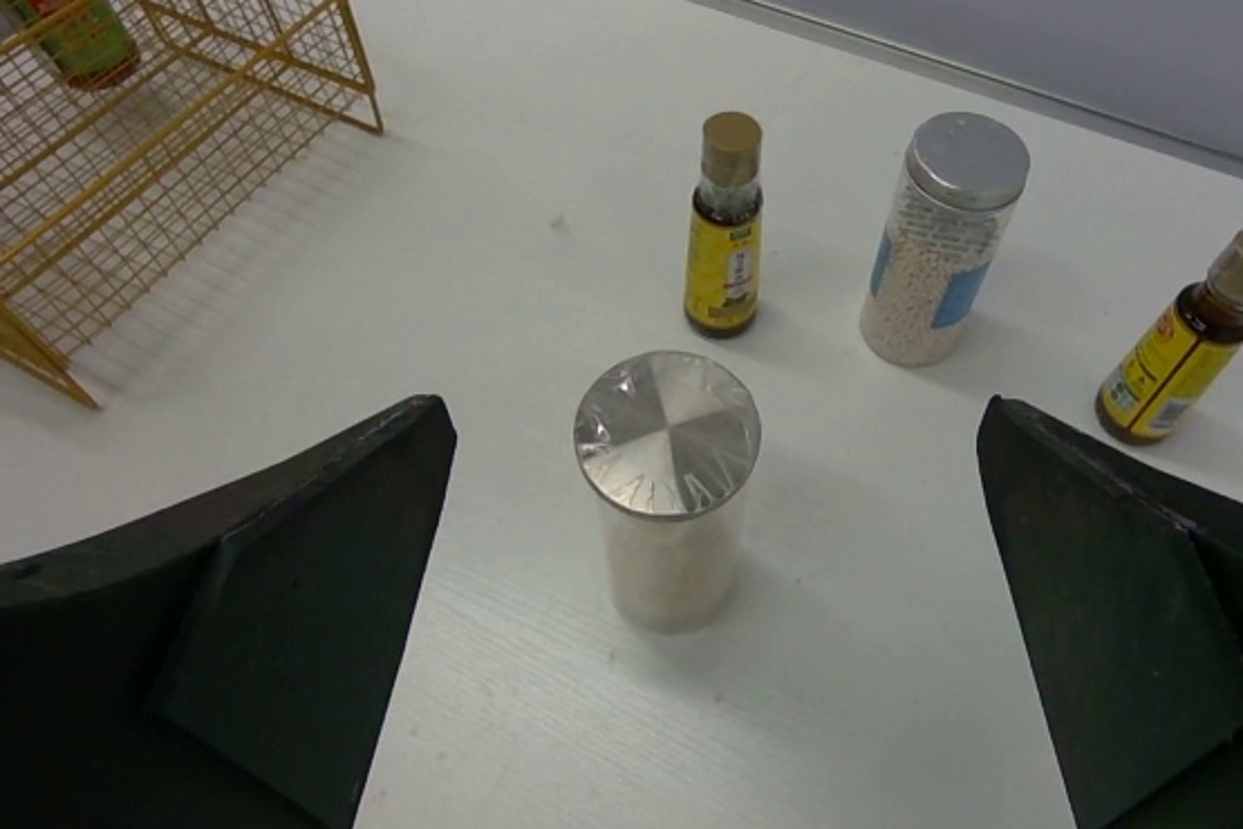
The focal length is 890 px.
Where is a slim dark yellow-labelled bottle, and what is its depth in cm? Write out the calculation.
Pixel: (1197, 337)
Edge pixels: (1166, 309), (1228, 361)
Span in the image = √((1228 - 1166)² + (361 - 309)²) = 81 px
Real span ≈ 3.7 cm
Depth = focal length × real span / span in the image = 890 × 3.7 / 81 = 40.7 cm
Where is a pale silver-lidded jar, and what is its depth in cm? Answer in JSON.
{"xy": [668, 426], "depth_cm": 32.2}
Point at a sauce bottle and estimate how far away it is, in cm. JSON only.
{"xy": [86, 45], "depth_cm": 55.9}
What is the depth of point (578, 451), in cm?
31.8
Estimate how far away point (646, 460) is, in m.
0.32
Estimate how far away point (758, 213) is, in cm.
45.1
